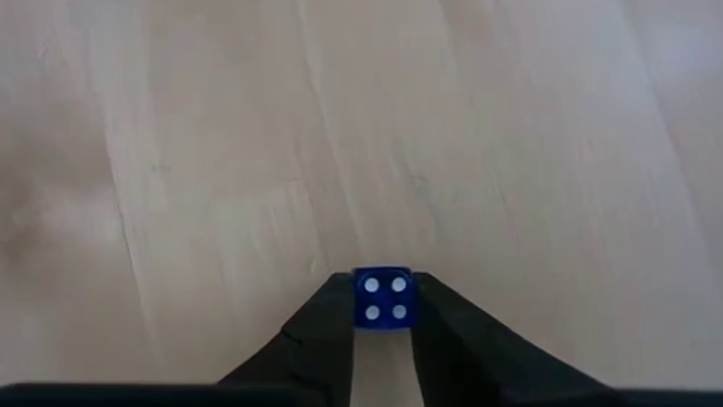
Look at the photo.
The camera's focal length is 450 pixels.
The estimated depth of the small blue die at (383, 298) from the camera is 4.1 inches.
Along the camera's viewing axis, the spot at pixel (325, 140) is 5.1 inches out.
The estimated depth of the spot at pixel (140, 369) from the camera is 4.5 inches.
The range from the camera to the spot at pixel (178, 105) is 4.9 inches.
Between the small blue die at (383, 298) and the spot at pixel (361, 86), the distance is 2.5 inches.
